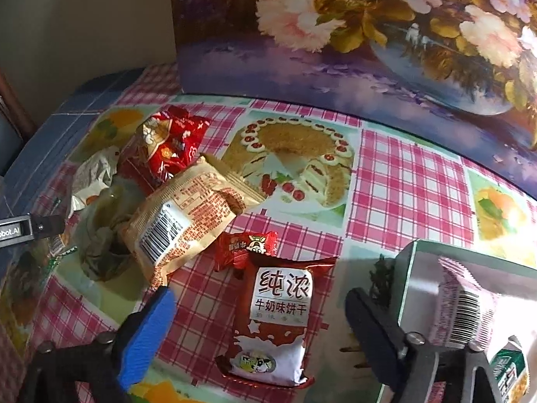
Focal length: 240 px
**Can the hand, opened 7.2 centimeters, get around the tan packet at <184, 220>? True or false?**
true

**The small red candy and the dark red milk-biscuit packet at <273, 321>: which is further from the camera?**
the small red candy

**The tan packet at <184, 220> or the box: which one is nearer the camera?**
the box

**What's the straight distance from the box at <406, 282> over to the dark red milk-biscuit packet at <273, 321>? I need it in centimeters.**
approx. 7.6 centimeters

